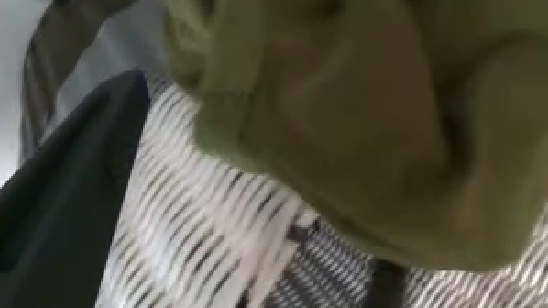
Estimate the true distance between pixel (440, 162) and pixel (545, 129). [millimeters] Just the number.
37
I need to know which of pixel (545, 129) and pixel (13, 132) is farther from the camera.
pixel (13, 132)
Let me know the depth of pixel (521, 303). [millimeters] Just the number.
460
